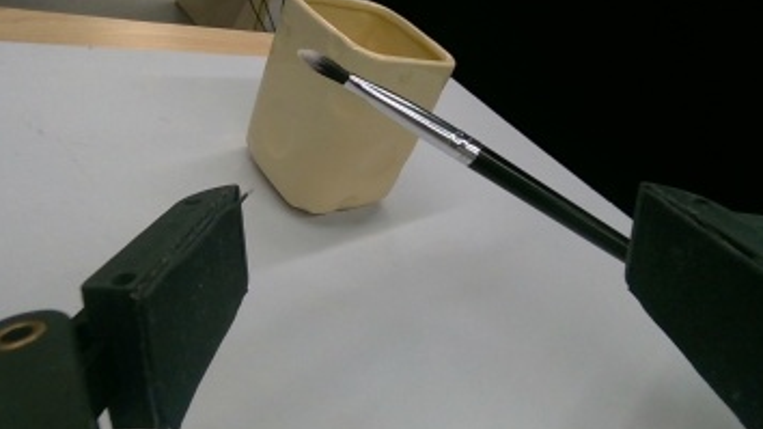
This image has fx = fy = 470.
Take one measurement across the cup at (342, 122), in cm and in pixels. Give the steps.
Real size ≈ 13.5 cm
Edge pixels: (315, 212), (377, 6)
Size in pixels = √((377 − 315)² + (212 − 6)²) = 215 px
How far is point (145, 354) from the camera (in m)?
0.060
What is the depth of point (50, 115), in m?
0.263
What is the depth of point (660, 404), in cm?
27.2
